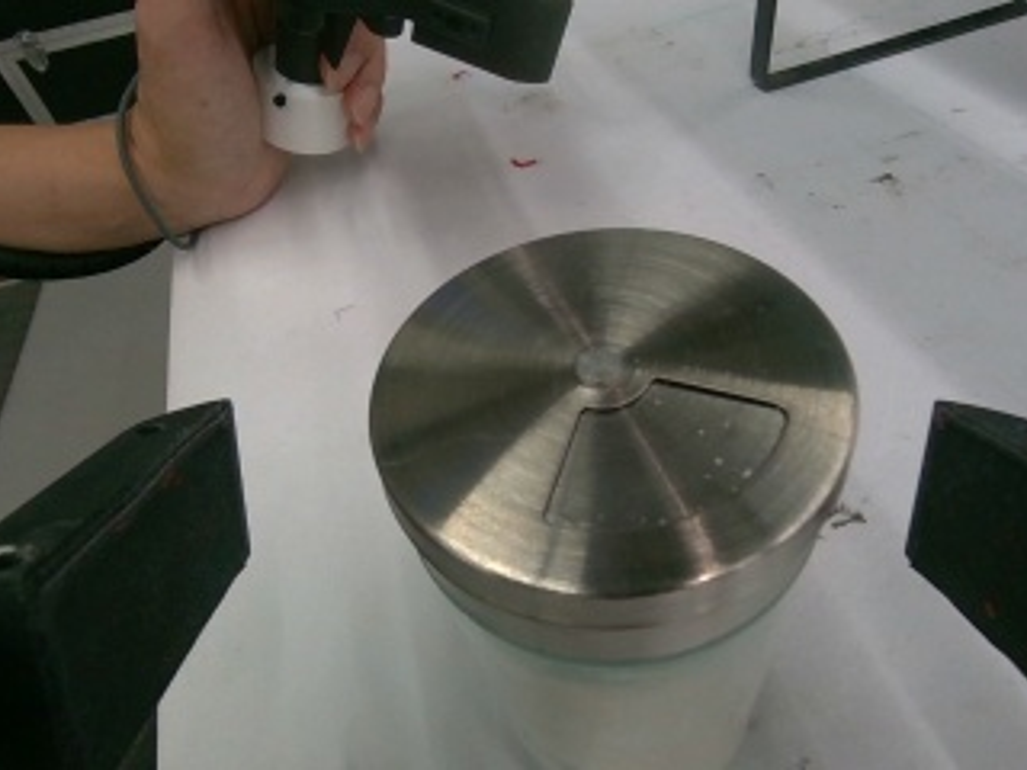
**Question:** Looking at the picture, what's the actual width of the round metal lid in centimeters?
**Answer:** 4.5 centimetres

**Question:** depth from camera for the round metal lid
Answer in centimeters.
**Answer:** 6.8 centimetres

